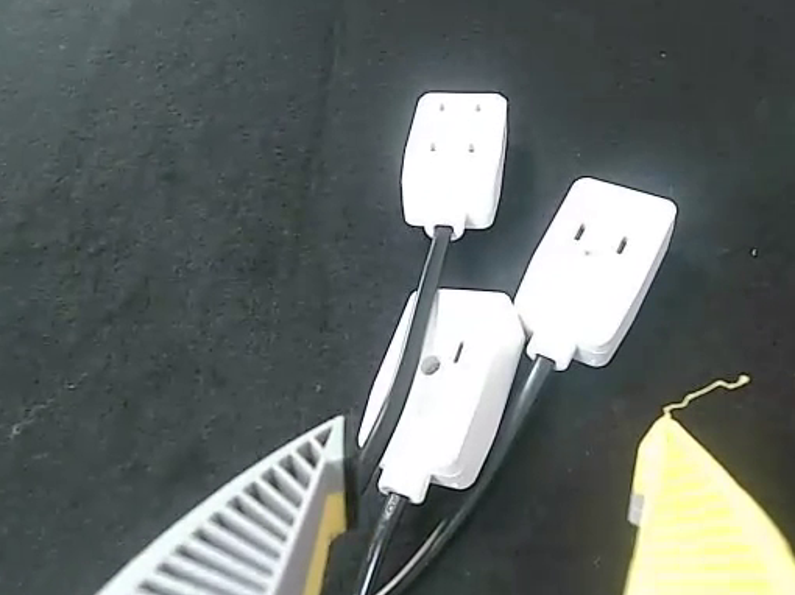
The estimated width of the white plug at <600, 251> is 30 mm.
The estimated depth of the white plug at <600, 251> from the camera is 189 mm.
